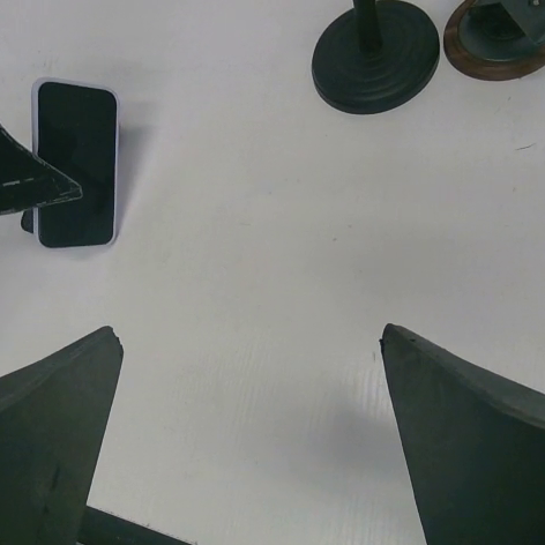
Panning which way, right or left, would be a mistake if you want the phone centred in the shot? Right
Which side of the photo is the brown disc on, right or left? Right
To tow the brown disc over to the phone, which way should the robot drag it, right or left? Left
